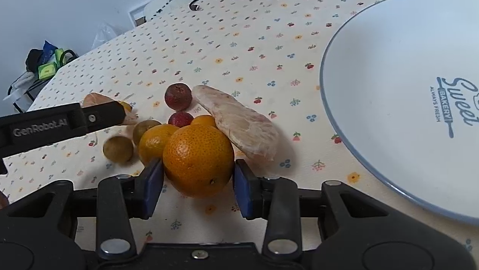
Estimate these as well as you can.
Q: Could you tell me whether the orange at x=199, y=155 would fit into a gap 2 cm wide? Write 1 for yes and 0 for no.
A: 0
